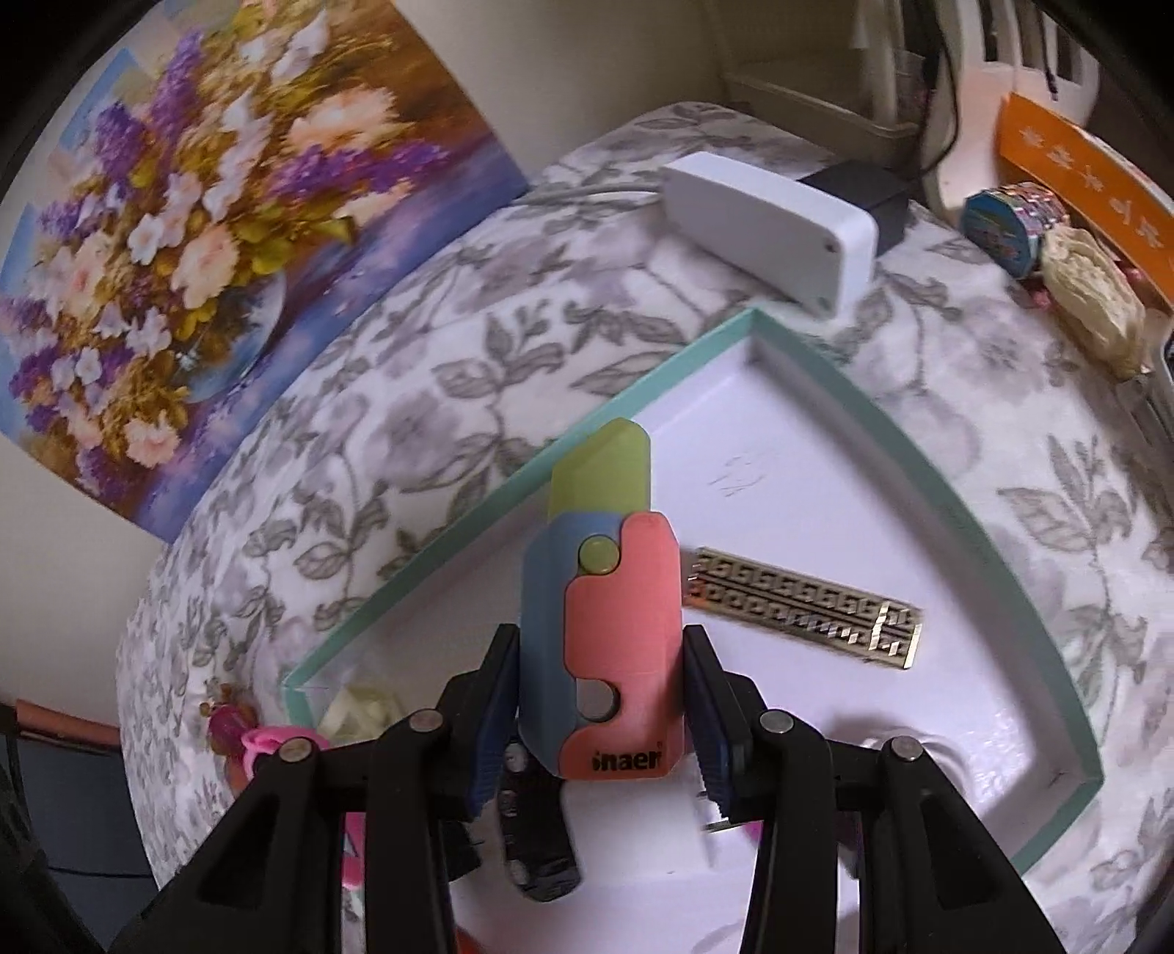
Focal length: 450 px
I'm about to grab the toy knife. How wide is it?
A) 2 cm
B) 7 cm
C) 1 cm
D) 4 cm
D

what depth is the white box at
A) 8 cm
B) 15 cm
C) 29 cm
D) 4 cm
B

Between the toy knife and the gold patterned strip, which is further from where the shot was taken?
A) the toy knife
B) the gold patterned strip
B

